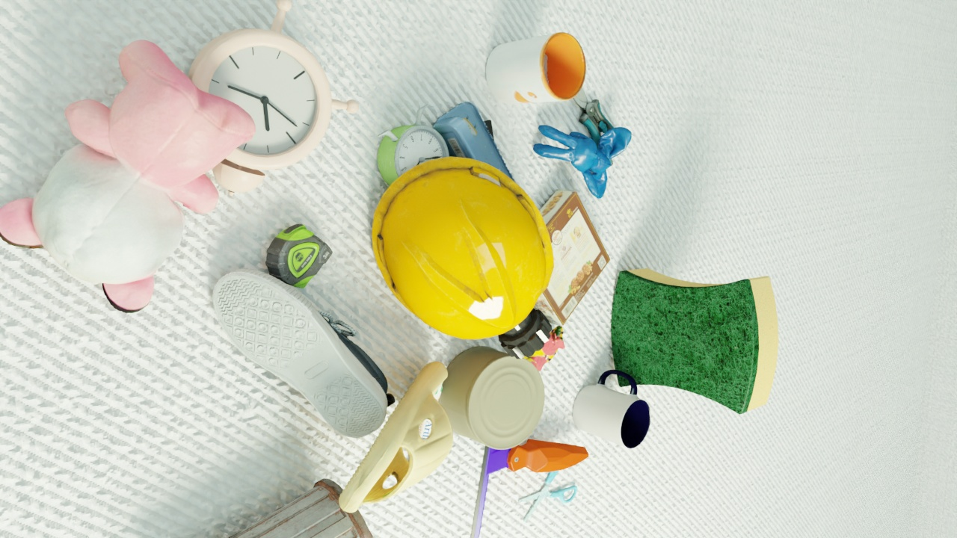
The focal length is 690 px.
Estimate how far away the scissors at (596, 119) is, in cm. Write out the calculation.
Edge pixels: (577, 94), (604, 133)
Physical span parallel to the image plane ≈ 7.4 cm
Apparent span = √((604 - 577)² + (133 - 94)²) = 47 px
Depth = focal length · physical span / apparent span = 690 · 7.4 / 47 = 108.6 cm
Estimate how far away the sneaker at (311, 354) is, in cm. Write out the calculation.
Edge pixels: (222, 276), (380, 426)
Physical span parallel to the image plane ≈ 23.6 cm
Apparent span = √((380 - 222)² + (426 - 276)²) = 218 px
Depth = focal length · physical span / apparent span = 690 · 23.6 / 218 = 74.7 cm
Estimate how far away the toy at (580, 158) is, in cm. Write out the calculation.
Edge pixels: (533, 146), (626, 146)
Physical span parallel to the image plane ≈ 13.7 cm
Apparent span = 626 - 533 = 93 px
Depth = focal length · physical span / apparent span = 690 · 13.7 / 93 = 101.6 cm
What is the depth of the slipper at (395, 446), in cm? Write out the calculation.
Edge pixels: (445, 365), (351, 513)
Physical span parallel to the image plane ≈ 19.8 cm
Apparent span = √((445 - 351)² + (513 - 365)²) = 175 px
Depth = focal length · physical span / apparent span = 690 · 19.8 / 175 = 78.1 cm
